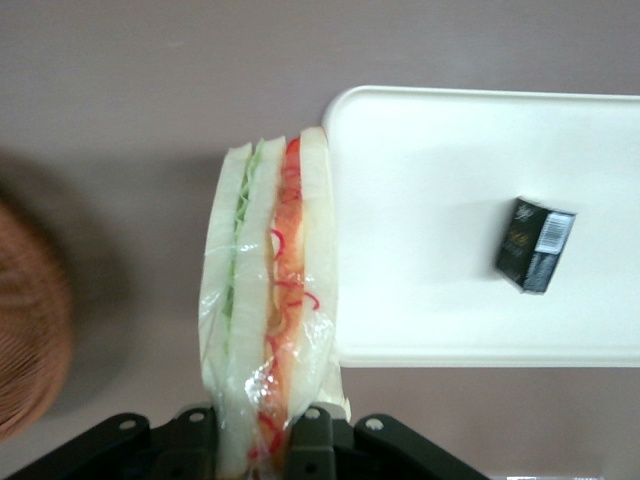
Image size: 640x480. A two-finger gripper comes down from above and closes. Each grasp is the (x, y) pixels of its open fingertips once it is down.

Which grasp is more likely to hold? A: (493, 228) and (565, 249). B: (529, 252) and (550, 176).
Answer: A

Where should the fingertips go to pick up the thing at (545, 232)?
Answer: [[496, 282], [563, 203]]

